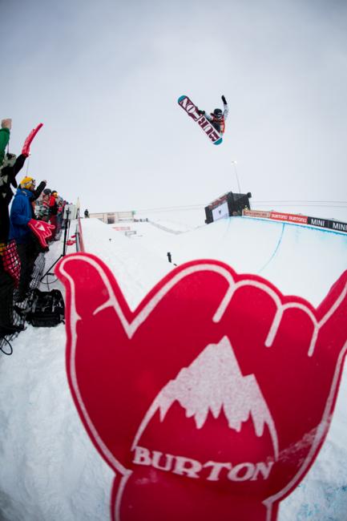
Say how far the backpack at (46, 308) is from the person in blue jacket at (24, 231).
=> 1.0 meters
If you measured the person in blue jacket at (24, 231) with a tape, what would you get along its longest side?
=> 1.5 meters
From this vantage point, how far off is the person in blue jacket at (24, 231)?
=> 3.1 meters
